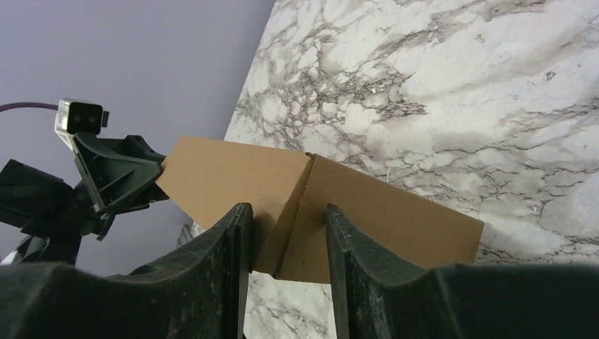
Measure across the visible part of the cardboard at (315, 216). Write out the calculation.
Physical size ~ 6.1 cm
Edges: (292, 279), (336, 163)
Apparent size = sqrt((336 - 292)**2 + (279 - 163)**2) = 124 px
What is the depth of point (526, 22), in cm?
25.9
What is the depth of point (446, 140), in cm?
28.9
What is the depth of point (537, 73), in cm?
24.2
